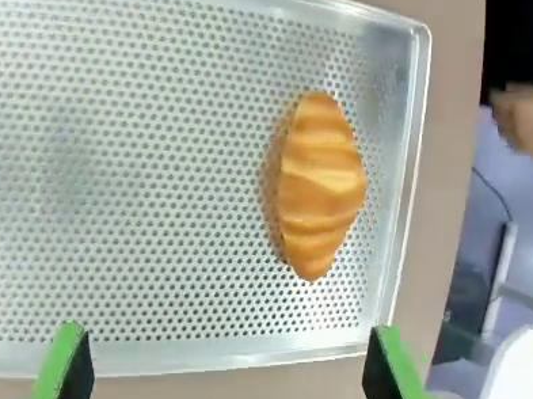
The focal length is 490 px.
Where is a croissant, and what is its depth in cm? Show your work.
Location: (322, 178)
Edge pixels: (309, 280), (333, 100)
Apparent size = √((333 − 309)² + (280 − 100)²) = 182 px
Physical size ≈ 13.8 cm
Depth = focal length × physical size ÷ apparent size = 490 × 13.8 ÷ 182 = 37.2 cm
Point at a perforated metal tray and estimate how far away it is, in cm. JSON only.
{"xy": [101, 97], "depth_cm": 32.6}
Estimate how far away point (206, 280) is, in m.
0.374
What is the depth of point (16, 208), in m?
0.319
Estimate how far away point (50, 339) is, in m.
0.341
